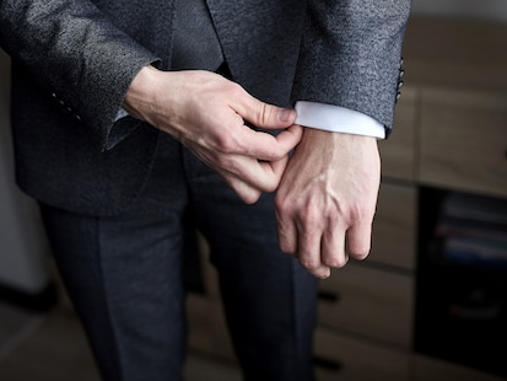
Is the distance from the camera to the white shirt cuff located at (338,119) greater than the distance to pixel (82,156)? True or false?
False.
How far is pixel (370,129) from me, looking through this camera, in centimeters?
Approximately 95.9 centimeters.
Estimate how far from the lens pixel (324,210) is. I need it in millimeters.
Approximately 947 millimeters.
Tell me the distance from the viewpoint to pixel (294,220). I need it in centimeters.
Approximately 96.8 centimeters.
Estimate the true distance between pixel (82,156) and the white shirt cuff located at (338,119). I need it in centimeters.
Approximately 31.6 centimeters.
